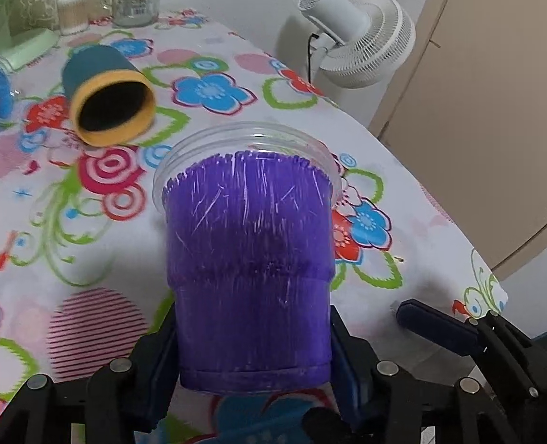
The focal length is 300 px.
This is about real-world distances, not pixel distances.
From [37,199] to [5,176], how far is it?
5.1 centimetres

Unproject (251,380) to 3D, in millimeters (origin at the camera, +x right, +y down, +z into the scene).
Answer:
(-5, 44, 73)

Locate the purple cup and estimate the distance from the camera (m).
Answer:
[250, 262], 0.081 m

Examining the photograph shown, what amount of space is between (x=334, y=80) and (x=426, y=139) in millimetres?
589

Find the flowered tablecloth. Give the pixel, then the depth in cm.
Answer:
(8, 205), 14.7 cm

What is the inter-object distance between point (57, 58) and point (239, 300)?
16.82 inches

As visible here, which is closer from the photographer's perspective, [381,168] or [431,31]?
[381,168]

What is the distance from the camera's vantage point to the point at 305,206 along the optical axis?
89 mm

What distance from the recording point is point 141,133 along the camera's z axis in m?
0.212

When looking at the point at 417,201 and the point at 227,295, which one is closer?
the point at 227,295

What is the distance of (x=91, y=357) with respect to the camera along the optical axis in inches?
4.50

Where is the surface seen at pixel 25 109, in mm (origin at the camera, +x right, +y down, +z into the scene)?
(-253, -122, 207)

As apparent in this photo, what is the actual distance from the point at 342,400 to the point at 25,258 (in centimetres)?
18.4

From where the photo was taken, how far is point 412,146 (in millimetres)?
1107

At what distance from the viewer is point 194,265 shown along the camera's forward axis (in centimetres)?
8.3

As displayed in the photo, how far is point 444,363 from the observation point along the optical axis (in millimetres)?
153

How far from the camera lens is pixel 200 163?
9.1cm

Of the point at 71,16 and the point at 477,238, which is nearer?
the point at 71,16

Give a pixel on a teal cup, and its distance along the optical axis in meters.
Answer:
[109,99], 0.214 meters

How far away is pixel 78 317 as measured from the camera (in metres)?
0.124
